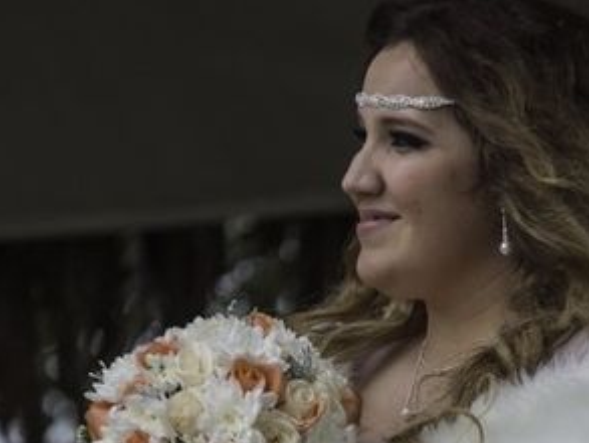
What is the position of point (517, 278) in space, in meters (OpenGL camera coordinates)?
(0.28, -0.07, -4.48)

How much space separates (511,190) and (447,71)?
0.18 meters

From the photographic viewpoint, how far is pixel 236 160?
844cm

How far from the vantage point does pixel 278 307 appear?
388 inches

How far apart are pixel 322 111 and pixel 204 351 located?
3.96 m

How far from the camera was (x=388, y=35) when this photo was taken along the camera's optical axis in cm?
466

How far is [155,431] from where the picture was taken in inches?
158

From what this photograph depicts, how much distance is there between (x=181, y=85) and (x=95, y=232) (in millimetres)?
1271

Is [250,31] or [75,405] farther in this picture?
[75,405]

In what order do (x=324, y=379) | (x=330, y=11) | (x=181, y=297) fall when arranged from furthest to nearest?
1. (x=181, y=297)
2. (x=330, y=11)
3. (x=324, y=379)

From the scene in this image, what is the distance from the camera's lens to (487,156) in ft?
14.5

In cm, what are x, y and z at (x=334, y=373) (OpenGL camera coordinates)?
(5, -18, -428)

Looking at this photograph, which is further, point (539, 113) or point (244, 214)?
point (244, 214)

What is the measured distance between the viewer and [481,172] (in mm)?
4431

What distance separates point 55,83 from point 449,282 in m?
3.62

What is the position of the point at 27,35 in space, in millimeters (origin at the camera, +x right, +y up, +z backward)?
(-574, 399, -7776)

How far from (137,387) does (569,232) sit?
58 centimetres

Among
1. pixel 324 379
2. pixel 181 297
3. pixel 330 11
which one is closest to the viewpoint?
pixel 324 379

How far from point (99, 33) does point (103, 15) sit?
110 mm

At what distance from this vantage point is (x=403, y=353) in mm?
4756

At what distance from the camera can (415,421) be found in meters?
4.36

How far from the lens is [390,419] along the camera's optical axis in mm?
4531

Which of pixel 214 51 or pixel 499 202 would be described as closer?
pixel 499 202
